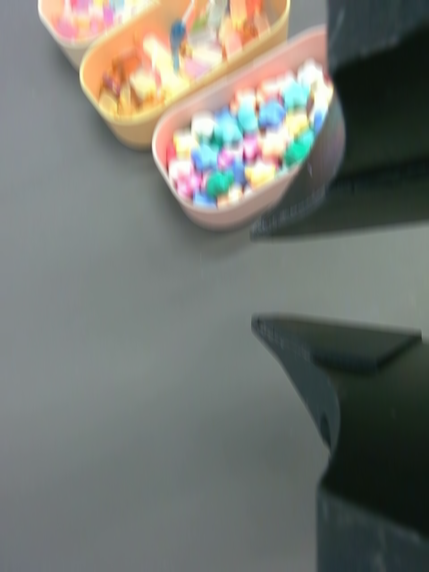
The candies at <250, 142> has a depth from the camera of 284 mm.
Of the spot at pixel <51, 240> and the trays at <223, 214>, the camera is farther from the spot at pixel <51, 240>.
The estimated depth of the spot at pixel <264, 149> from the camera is 274 mm.
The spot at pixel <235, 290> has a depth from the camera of 277 mm.
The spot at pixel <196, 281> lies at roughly 284 mm from the camera.
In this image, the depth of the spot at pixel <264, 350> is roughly 262 mm.
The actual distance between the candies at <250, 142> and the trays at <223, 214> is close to 70 mm.
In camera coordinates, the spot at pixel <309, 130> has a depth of 280 mm.
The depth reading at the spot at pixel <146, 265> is 293 mm.
